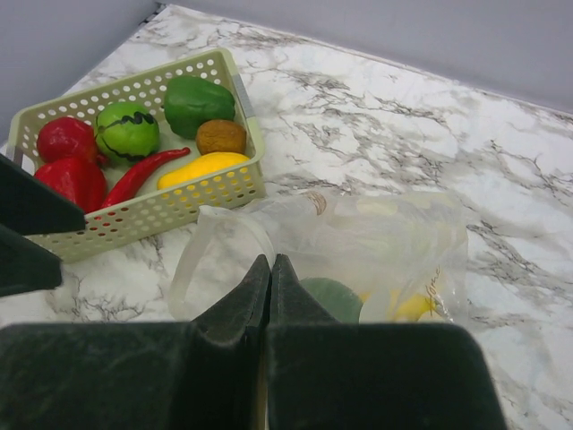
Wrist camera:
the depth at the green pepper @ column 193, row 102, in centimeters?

45 cm

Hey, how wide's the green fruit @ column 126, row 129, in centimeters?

8 cm

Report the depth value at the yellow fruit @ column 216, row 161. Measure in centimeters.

41 cm

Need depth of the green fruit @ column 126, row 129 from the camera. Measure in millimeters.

432 mm

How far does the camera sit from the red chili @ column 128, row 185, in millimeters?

442 mm

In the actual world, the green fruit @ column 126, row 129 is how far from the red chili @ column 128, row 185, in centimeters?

7 cm

